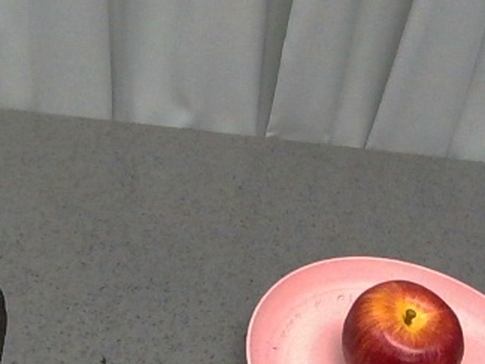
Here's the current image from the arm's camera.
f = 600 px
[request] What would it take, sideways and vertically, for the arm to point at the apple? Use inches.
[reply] right 5.0 in; down 8.4 in
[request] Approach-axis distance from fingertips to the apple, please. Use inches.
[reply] 8.1 in
